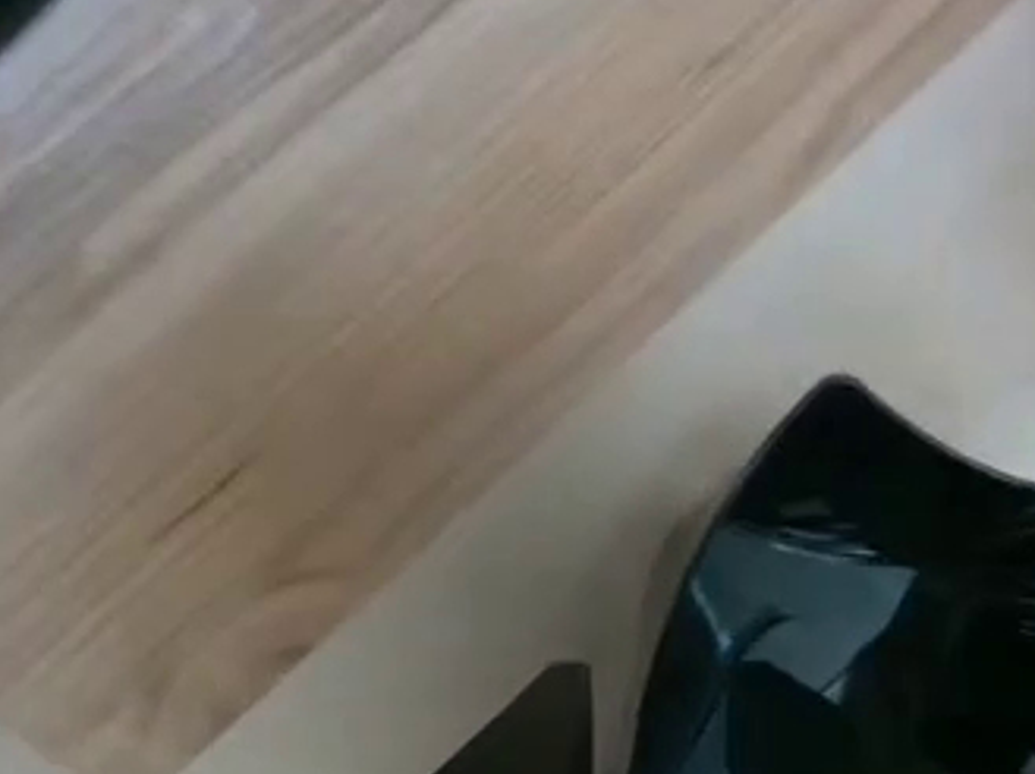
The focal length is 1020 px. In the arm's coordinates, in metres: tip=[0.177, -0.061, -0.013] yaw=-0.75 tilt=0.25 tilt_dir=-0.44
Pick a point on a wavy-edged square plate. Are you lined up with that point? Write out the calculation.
Wavy-edged square plate: at (979, 643)
Spot straight below the gripper: (602, 631)
Gap right in the image ~ 0.057 m
Gap up in the image ~ -0.007 m
Image right, in the arm's axes = (cos(yaw), sin(yaw)) = (cos(-0.75), sin(-0.75)) = (0.732, -0.682)
Image up, in the arm's axes = (-sin(yaw), cos(yaw)) = (0.682, 0.732)
Move = gap right * image right + gap up * image up = 0.057 * (0.732, -0.682) + (-0.007) * (0.682, 0.732) = (0.037, -0.044) m
Target = tip + move = (0.177, -0.061) + (0.037, -0.044) = (0.214, -0.105) m
Length of the move = sqrt(0.037**2 + (-0.044)**2) = 0.057 m
Lined up (within 0.02 m)? 0.057 >= 0.02, so no
